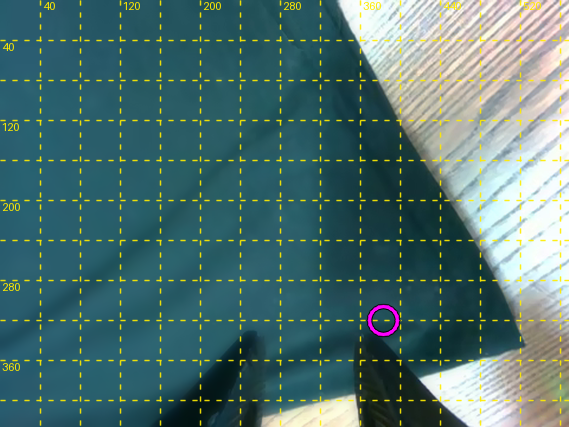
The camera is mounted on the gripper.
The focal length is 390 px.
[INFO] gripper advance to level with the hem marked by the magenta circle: 9cm
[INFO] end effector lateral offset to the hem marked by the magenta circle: 4cm to the right
